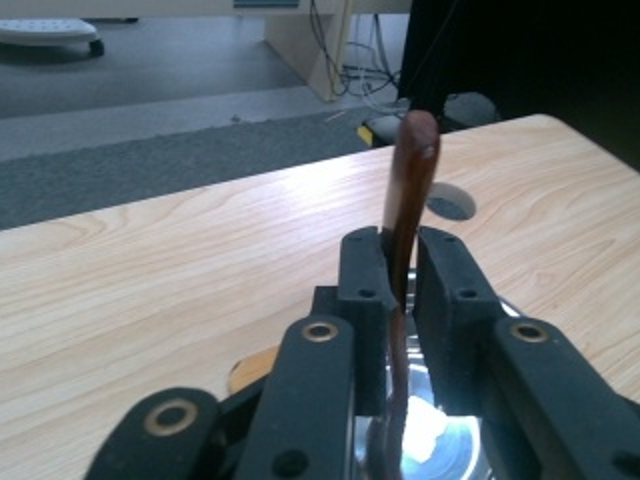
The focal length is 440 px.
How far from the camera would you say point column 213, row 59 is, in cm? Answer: 176.6 centimetres.
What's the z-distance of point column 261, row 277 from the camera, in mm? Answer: 281 millimetres.
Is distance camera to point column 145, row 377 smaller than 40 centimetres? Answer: Yes.
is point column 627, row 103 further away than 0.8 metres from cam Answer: Yes.
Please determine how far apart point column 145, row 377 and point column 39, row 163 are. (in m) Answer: 1.210 metres.
